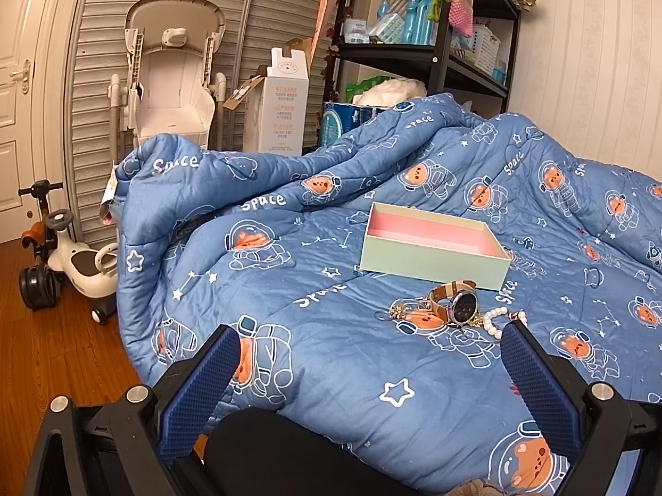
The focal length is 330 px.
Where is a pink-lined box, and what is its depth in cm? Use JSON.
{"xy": [444, 255], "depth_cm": 41.7}
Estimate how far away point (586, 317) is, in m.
0.394
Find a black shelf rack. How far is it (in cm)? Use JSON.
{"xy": [441, 68], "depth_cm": 91.0}
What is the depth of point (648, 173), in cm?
111.7
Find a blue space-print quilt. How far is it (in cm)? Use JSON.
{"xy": [249, 241], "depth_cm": 42.3}
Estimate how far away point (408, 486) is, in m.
0.195
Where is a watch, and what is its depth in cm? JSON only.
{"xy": [462, 306], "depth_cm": 34.6}
